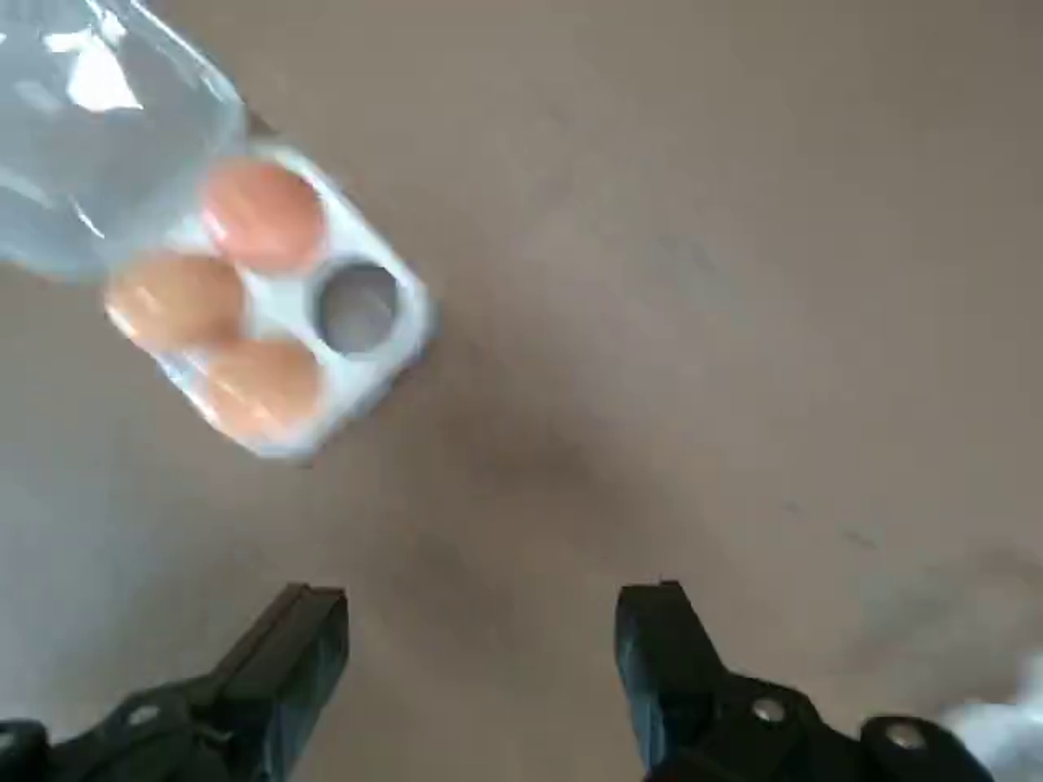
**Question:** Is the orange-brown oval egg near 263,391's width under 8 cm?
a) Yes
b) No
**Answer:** a

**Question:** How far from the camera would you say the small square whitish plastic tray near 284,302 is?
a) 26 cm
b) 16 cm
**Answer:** a

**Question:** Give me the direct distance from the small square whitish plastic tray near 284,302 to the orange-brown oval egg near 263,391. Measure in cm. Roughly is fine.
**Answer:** 4 cm

